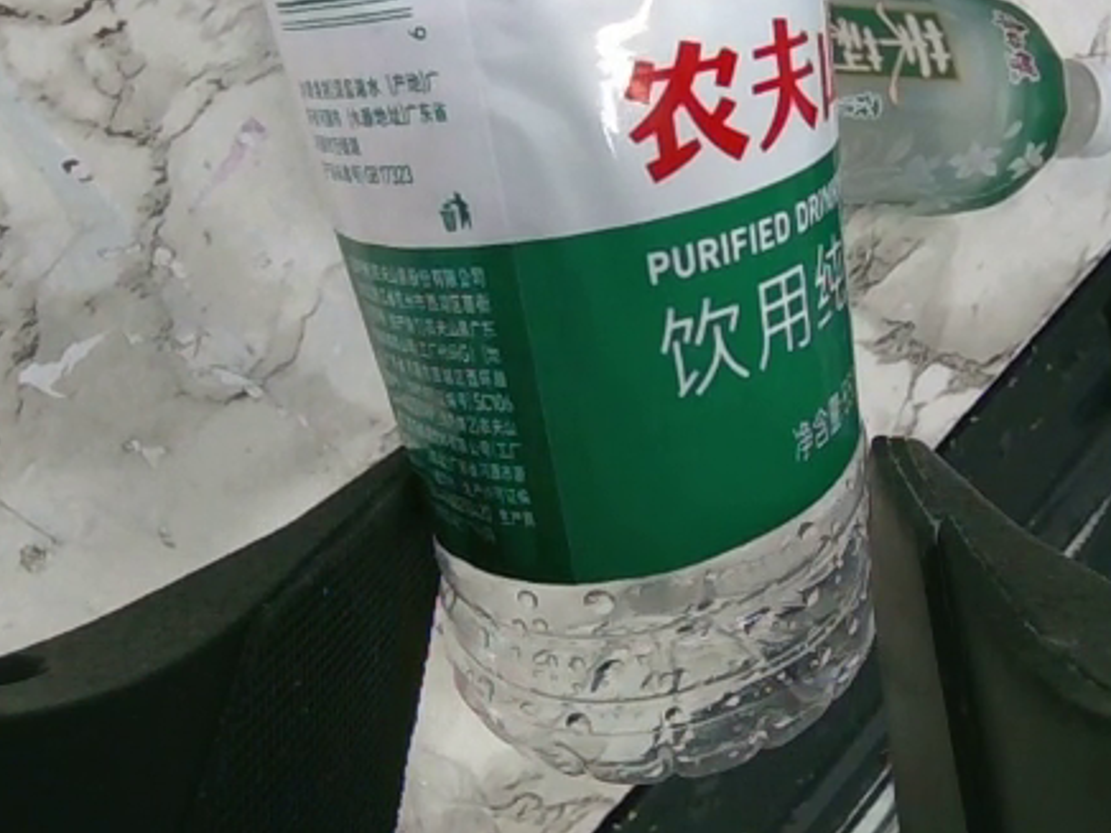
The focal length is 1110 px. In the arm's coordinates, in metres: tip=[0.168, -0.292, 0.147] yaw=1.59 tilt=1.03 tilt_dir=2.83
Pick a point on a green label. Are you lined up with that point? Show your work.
Green label: pixel (615, 363)
Going straight down, the gripper lands at: (656, 461)
Offset right in the picture ≈ -0.022 m
Offset up in the picture ≈ 0.012 m
Picture right, in the arm's axes = (cos(yaw), sin(yaw)) = (cos(1.59), sin(1.59)) = (-0.019, 1.000)
Picture up, in the arm's axes = (-sin(yaw), cos(yaw)) = (-1.000, -0.019)
Move = offset right × picture right + offset up × picture up = -0.022 × (-0.019, 1.000) + 0.012 × (-1.000, -0.019) = (-0.012, -0.022) m
New position = tip + move = (0.168, -0.292) + (-0.012, -0.022) = (0.156, -0.314) m
Length of the move = √((-0.012)² + (-0.022)²) = 0.025 m
Lined up (within 0.02 m)? 0.025 ≥ 0.02, so no
